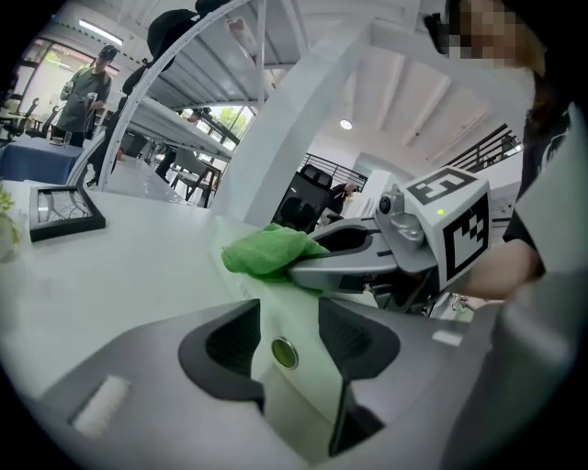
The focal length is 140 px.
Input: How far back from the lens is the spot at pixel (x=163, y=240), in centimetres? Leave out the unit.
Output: 18.4
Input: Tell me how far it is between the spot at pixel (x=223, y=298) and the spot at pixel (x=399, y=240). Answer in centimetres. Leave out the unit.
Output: 20.1
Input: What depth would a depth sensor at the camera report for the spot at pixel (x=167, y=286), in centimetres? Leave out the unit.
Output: 12.1
